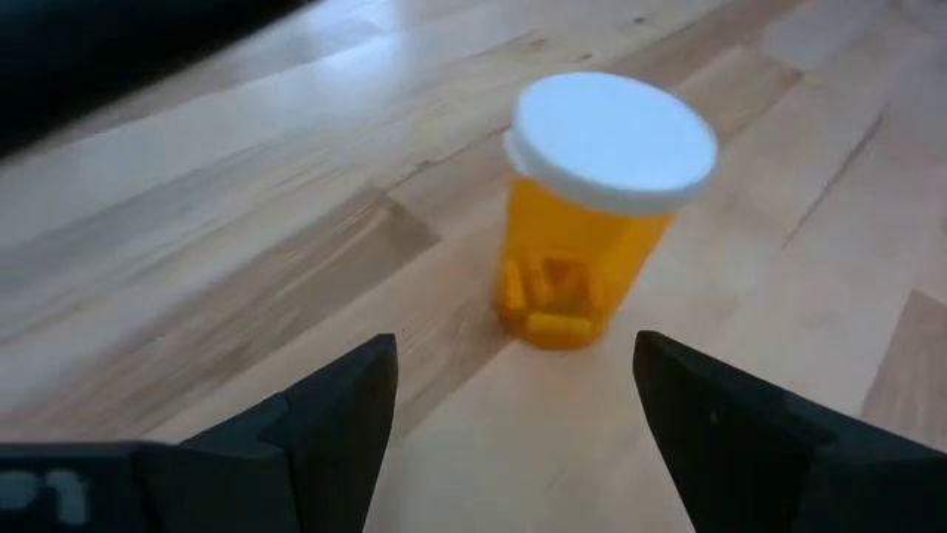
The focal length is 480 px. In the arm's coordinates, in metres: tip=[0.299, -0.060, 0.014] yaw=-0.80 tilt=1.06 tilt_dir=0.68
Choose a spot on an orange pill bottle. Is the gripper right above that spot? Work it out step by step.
Orange pill bottle: pixel (592, 209)
Going straight down, the gripper lands at: (495, 413)
Offset right in the image ≈ 0.008 m
Offset up in the image ≈ 0.017 m
Image right, in the arm's axes = (cos(yaw), sin(yaw)) = (cos(-0.80), sin(-0.80)) = (0.697, -0.717)
Image up, in the arm's axes = (-sin(yaw), cos(yaw)) = (0.717, 0.697)
Move = offset right * image right + offset up * image up = 0.008 * (0.697, -0.717) + 0.017 * (0.717, 0.697) = (0.018, 0.006) m
Target = tip + move = (0.299, -0.060) + (0.018, 0.006) = (0.317, -0.054) m
Distance to move = sqrt(0.018^2 + 0.006^2) = 0.019 m
Lined up (within 0.02 m)? 0.019 < 0.02, so yes
